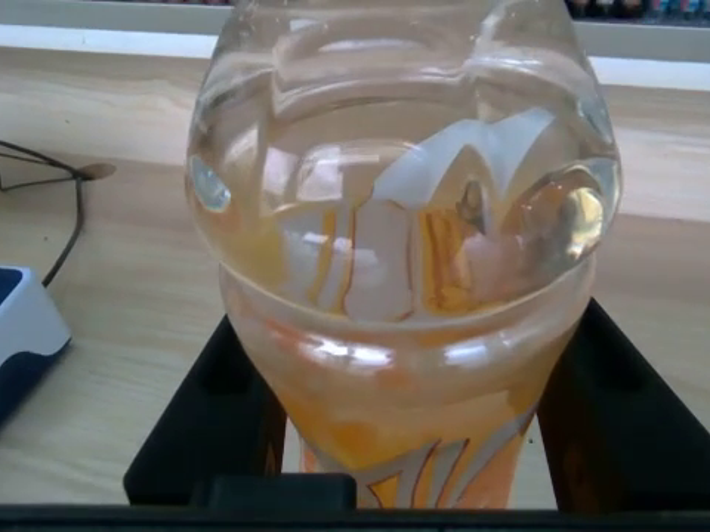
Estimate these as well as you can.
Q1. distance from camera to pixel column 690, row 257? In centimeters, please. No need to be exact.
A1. Roughly 42 centimeters.

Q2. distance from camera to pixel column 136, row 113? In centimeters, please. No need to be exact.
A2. Roughly 57 centimeters.

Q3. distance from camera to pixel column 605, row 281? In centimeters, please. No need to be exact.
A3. Roughly 40 centimeters.

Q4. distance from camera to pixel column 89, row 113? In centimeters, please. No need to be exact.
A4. Roughly 59 centimeters.

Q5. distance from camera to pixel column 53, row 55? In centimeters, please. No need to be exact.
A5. Roughly 56 centimeters.

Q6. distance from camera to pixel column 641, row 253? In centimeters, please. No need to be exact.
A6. Roughly 43 centimeters.

